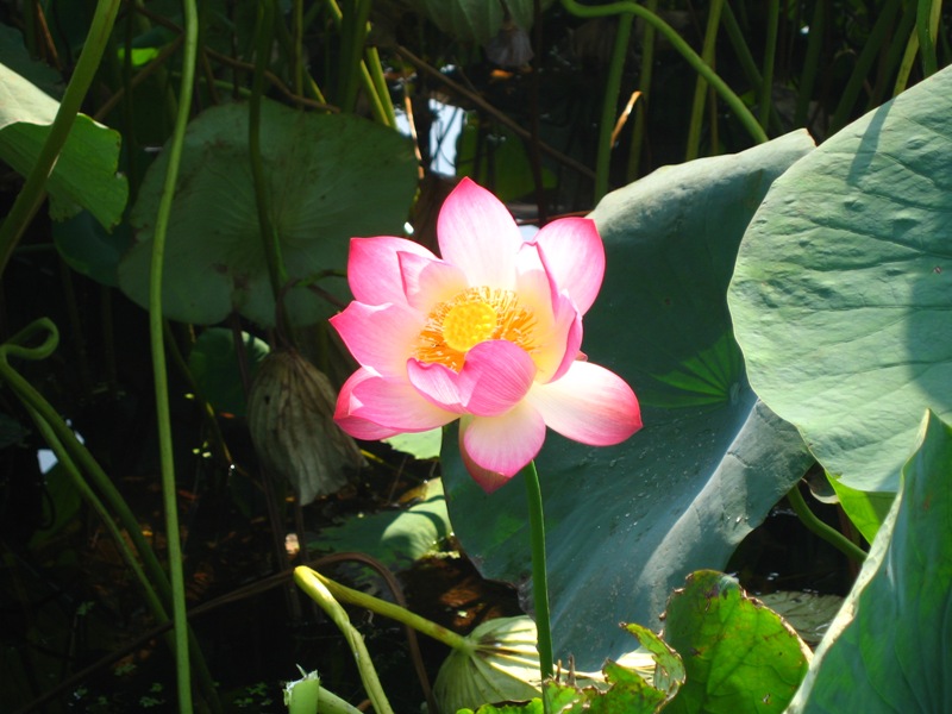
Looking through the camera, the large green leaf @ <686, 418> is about 123.8 centimeters away.
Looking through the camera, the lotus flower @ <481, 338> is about 94.2 centimeters away.
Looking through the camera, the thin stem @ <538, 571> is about 96.2 centimeters away.
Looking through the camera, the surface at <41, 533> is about 178.0 centimeters away.
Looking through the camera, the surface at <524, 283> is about 96.2 centimeters away.
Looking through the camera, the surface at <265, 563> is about 167.8 centimeters away.
